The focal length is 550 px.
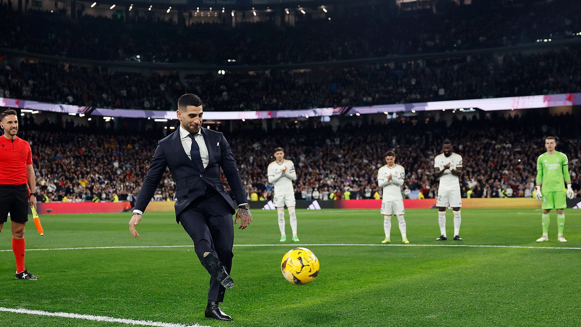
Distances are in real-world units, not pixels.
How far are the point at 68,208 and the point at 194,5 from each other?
27850mm

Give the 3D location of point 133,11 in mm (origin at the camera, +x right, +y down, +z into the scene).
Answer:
(-15850, -15287, 56203)

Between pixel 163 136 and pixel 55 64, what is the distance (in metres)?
11.1

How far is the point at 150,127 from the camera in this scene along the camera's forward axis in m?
53.2

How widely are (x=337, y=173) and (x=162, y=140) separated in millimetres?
40364

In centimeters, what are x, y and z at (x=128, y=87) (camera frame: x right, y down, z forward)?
(-1498, -702, 5142)

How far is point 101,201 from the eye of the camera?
41273 millimetres

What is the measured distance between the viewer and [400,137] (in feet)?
156

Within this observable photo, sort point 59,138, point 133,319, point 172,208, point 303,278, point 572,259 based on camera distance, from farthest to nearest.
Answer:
point 59,138 → point 172,208 → point 572,259 → point 303,278 → point 133,319

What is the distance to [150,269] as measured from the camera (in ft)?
31.0

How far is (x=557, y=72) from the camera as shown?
44.1 m

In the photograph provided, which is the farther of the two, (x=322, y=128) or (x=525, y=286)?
(x=322, y=128)

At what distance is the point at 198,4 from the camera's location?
180 feet

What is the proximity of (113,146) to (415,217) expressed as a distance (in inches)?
1297

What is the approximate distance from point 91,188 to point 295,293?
38138mm

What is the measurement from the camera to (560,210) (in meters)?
13.2

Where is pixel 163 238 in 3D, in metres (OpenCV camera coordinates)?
(-3.67, 2.16, 16.02)

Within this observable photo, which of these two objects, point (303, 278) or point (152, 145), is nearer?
point (303, 278)

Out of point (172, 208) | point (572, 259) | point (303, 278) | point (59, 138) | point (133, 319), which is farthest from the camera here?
point (59, 138)

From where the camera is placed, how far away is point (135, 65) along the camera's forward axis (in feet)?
177

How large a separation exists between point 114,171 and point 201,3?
63.8ft

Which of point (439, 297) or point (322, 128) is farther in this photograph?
point (322, 128)

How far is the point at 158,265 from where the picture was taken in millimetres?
9917
